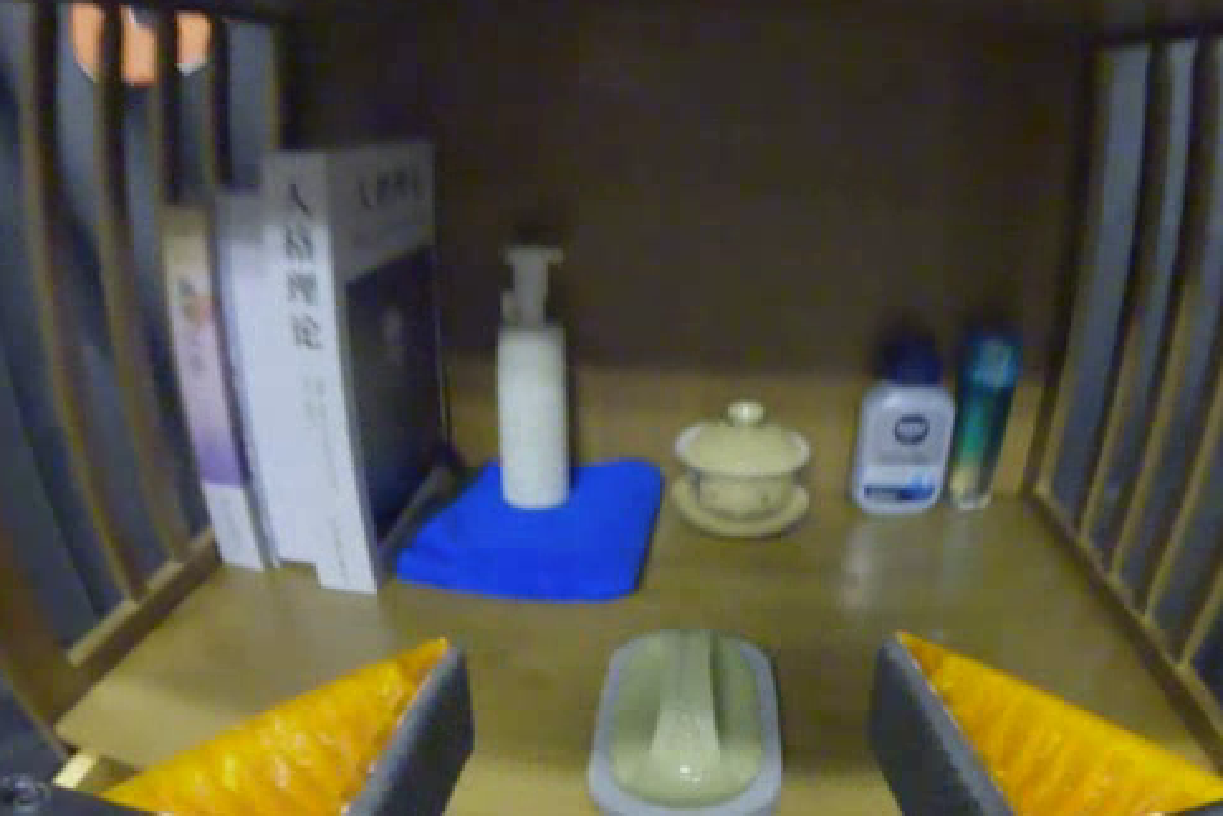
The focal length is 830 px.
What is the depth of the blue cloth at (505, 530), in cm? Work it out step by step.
True size: about 13.9 cm
Endpoints: (420, 530), (650, 530)
Apparent size = 650 - 420 = 230 px
Distance from the camera = focal length * true size / apparent size = 830 * 13.9 / 230 = 50.2 cm
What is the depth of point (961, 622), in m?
0.419
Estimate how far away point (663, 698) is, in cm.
30.5
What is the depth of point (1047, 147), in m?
0.502
